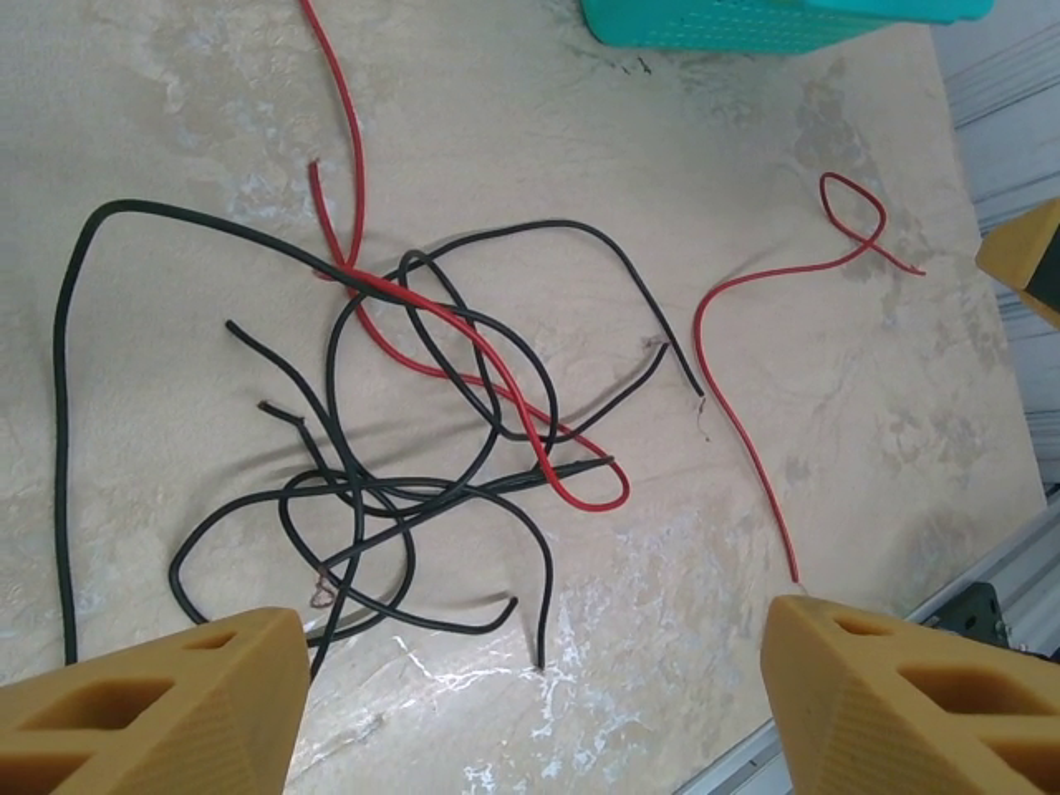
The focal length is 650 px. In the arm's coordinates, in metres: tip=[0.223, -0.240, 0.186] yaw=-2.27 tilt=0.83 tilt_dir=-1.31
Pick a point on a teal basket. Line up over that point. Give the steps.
Teal basket: pixel (741, 25)
Spot straight below the gripper: (280, 560)
Offset right in the picture ≈ 0.201 m
Offset up in the picture ≈ 0.275 m
Picture right, in the arm's axes = (cos(yaw), sin(yaw)) = (cos(-2.27), sin(-2.27)) = (-0.644, -0.765)
Picture up, in the arm's axes = (-sin(yaw), cos(yaw)) = (0.765, -0.644)
Move = offset right × picture right + offset up × picture up = 0.201 × (-0.644, -0.765) + 0.275 × (0.765, -0.644) = (0.081, -0.331) m
Goal = tip + move = (0.223, -0.240) + (0.081, -0.331) = (0.304, -0.571) m
Distance to move = √(0.081² + (-0.331)²) = 0.341 m
Lined up to begin with (within 0.02 m)? 0.341 ≥ 0.02, so no
